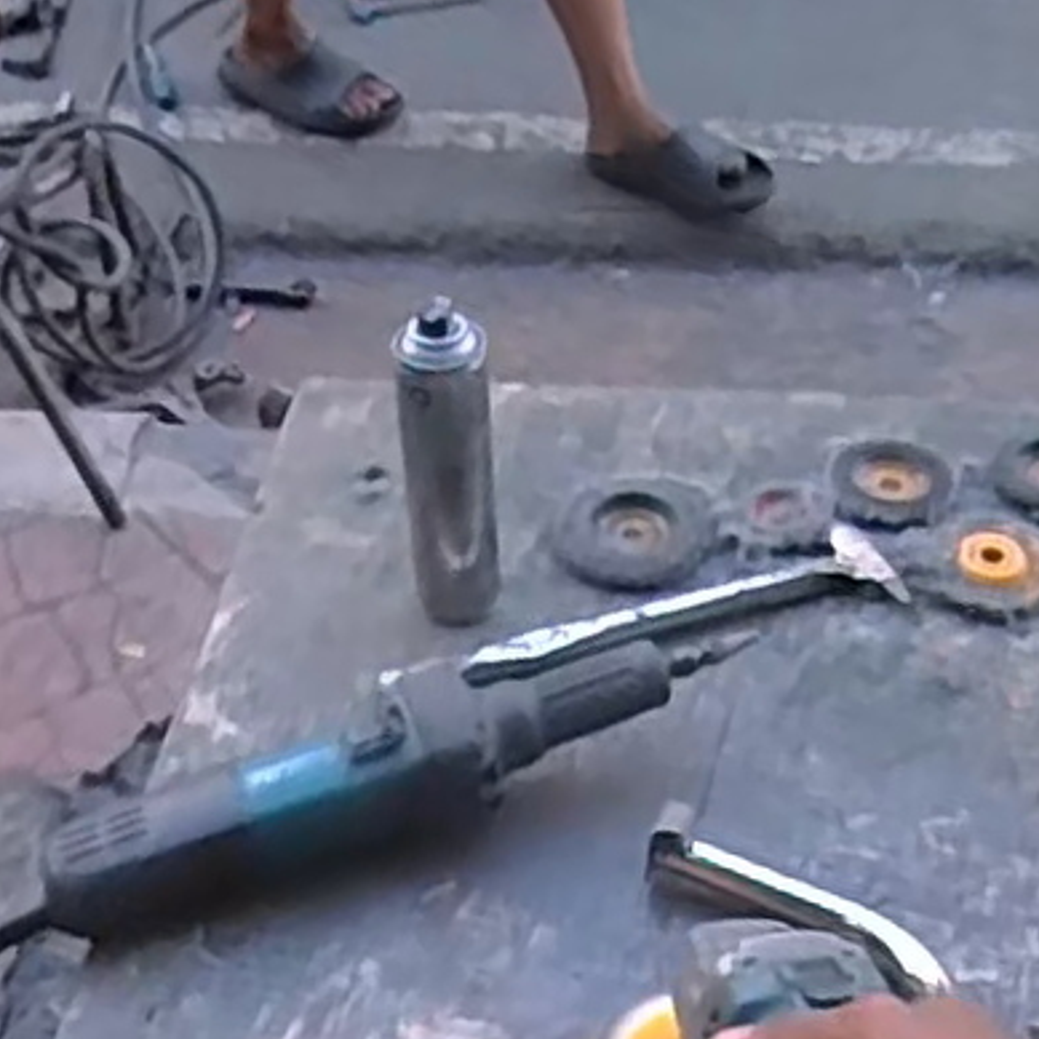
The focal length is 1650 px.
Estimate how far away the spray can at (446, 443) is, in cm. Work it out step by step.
Edge pixels: (435, 298), (461, 627)
Actual span ≈ 18.9 cm
Span in the image = √((461 − 435)² + (627 − 298)²) = 330 px
Distance = focal length × actual span / span in the image = 1650 × 18.9 / 330 = 94.5 cm
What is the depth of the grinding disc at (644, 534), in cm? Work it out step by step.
Edge pixels: (549, 534), (716, 534)
Actual span ≈ 10.8 cm
Span in the image = 716 − 549 = 167 px
Distance = focal length × actual span / span in the image = 1650 × 10.8 / 167 = 106.7 cm
